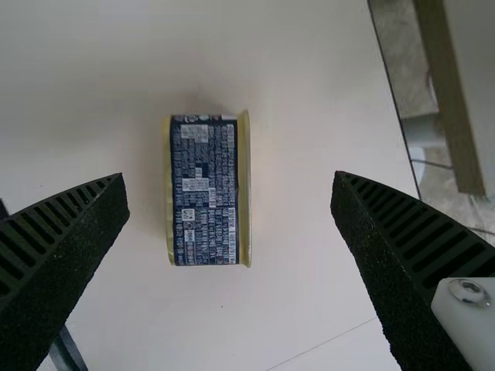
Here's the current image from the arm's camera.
[request] Tell me how long the label at (203, 141) is, end to end.
Options: 1.6 inches | 3.4 inches
[reply] 3.4 inches
[request] How much jaw opening does the label at (203, 141) require?
Options: 1.4 inches | 0.5 inches | 0.8 inches
[reply] 1.4 inches
[request] Estimate depth: the label at (203, 141).
Options: 6.7 inches | 11.4 inches | 19.3 inches | 32.9 inches
[reply] 6.7 inches
